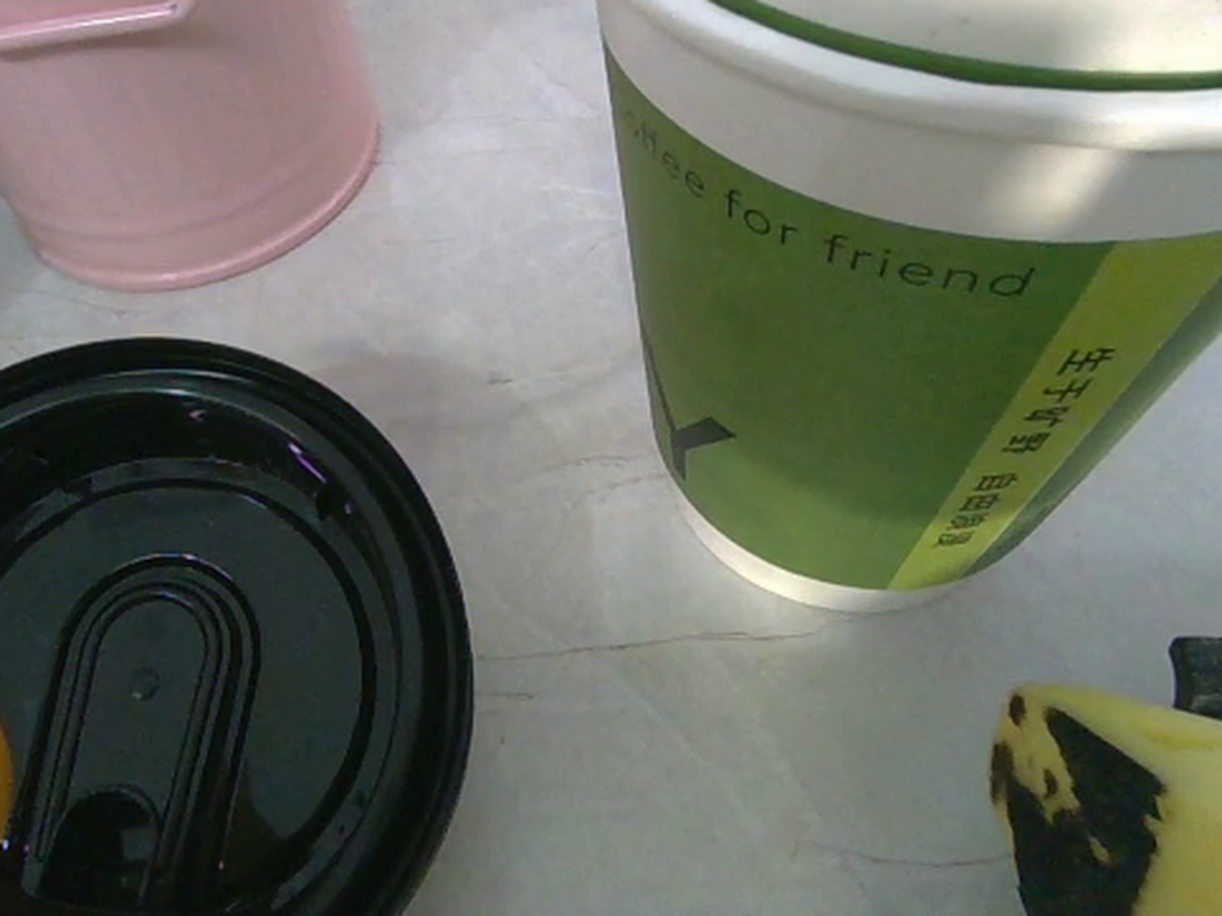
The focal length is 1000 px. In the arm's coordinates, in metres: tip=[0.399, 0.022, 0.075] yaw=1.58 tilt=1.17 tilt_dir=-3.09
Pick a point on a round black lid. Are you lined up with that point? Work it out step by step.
Round black lid: at (158, 545)
Going straight down, the gripper lands at: (534, 897)
Gap right in the picture ≈ -0.052 m
Gap up in the picture ≈ 0.041 m
Picture right, in the arm's axes = (cos(yaw), sin(yaw)) = (cos(1.58), sin(1.58)) = (-0.009, 1.000)
Picture up, in the arm's axes = (-sin(yaw), cos(yaw)) = (-1.000, -0.009)
Move = gap right × picture right + gap up × picture up = -0.052 × (-0.009, 1.000) + 0.041 × (-1.000, -0.009) = (-0.041, -0.052) m
Target = tip + move = (0.399, 0.022) + (-0.041, -0.052) = (0.358, -0.030) m
Distance to move = √((-0.041)² + (-0.052)²) = 0.066 m
Lined up (within 0.02 m)? 0.066 ≥ 0.02, so no
